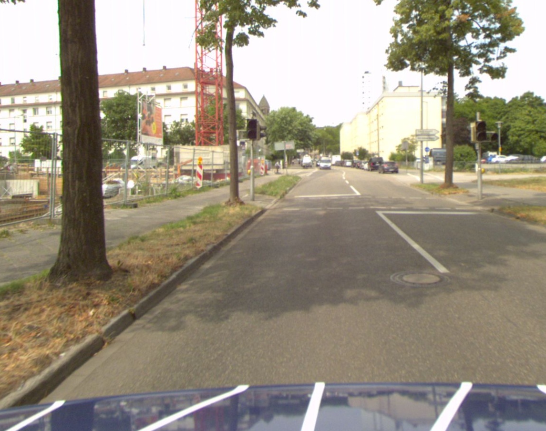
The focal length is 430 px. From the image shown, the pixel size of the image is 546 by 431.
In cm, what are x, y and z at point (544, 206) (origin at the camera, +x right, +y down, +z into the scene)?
(803, -25, 1199)

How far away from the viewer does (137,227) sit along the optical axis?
34.4 feet

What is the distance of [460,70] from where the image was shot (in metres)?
19.9

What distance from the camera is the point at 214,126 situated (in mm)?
48877

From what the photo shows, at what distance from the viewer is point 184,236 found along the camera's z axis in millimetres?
9284

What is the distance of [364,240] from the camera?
28.2 feet

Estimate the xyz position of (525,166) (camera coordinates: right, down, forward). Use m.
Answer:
(23.34, -4.45, 37.22)

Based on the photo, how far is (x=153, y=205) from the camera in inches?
596

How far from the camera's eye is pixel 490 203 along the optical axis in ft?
46.9

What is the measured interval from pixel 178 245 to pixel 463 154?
141ft

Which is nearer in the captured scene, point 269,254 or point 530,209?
point 269,254

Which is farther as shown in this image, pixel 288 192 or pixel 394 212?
pixel 288 192

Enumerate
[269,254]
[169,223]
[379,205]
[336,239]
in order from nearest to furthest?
[269,254], [336,239], [169,223], [379,205]

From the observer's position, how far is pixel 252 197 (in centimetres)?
1879

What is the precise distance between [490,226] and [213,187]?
51.7 ft

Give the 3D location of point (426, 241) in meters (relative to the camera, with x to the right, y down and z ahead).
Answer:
(3.01, 0.49, 8.24)

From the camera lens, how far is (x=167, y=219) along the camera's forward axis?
1195cm

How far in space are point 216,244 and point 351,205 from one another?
24.2ft

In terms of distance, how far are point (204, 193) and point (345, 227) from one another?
11.2 m

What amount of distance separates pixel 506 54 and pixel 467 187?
22.0 ft

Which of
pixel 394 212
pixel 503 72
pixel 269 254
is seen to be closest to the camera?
pixel 269 254

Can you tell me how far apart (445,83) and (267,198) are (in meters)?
9.72

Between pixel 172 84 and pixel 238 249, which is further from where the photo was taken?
pixel 172 84
